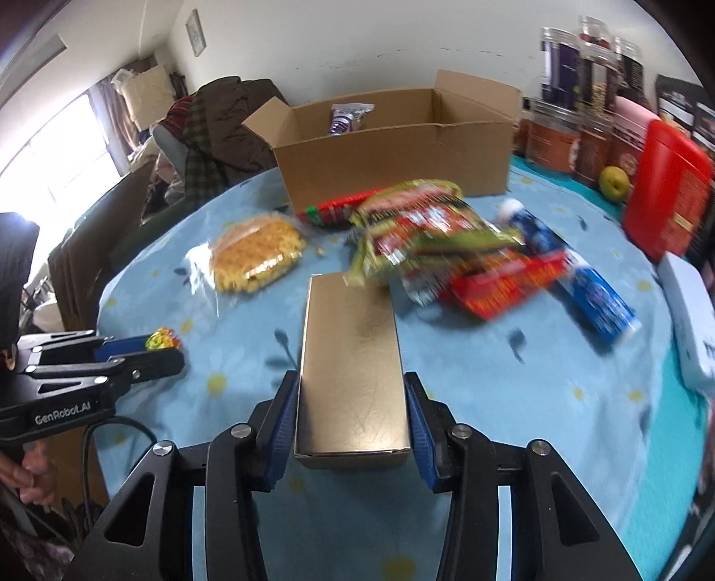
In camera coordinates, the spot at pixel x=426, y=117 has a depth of 37.5 centimetres.
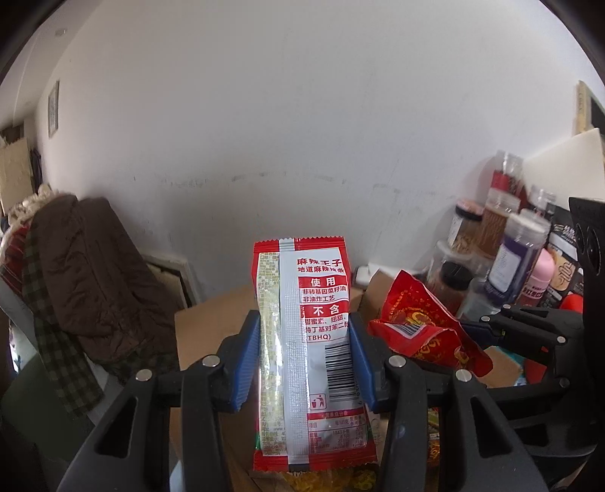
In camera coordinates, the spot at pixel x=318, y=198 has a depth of 46.0 centimetres.
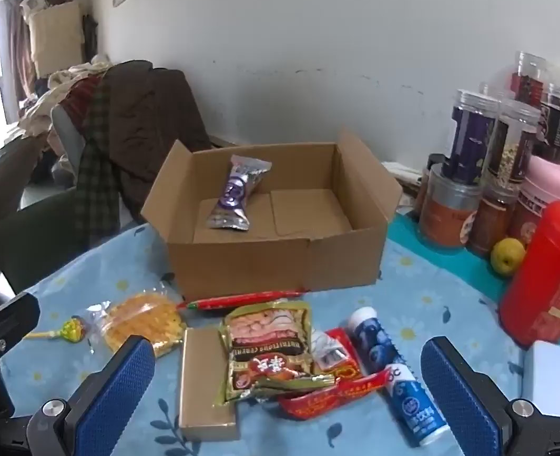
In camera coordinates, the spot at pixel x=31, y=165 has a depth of 103.0 centimetres.
